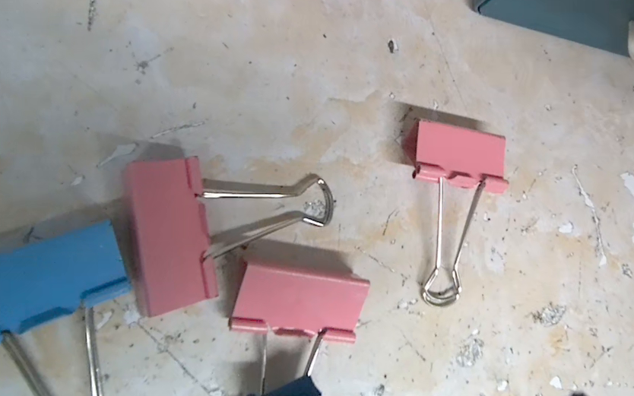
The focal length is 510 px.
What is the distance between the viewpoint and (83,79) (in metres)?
0.211

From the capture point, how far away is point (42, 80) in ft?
0.681

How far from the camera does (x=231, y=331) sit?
0.218 meters

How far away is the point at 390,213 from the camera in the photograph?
242 millimetres

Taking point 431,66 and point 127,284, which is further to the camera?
point 431,66

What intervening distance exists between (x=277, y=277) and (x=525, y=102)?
0.167 metres

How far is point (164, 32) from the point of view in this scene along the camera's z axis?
22.1cm

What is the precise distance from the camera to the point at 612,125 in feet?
0.955

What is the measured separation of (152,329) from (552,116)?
22.5 cm

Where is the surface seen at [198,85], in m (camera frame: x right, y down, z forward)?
(-0.047, -0.045, 0.223)

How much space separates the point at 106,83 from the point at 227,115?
4.5 cm

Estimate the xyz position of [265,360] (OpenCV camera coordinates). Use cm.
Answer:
(-1.8, 5.9, 22.0)

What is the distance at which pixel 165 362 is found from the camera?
0.693 ft

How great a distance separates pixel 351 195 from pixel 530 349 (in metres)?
0.121

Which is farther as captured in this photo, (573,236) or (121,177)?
(573,236)

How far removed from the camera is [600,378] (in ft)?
0.878

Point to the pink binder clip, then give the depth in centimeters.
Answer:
[300, 300], 21.2 centimeters

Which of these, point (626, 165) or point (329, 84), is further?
point (626, 165)
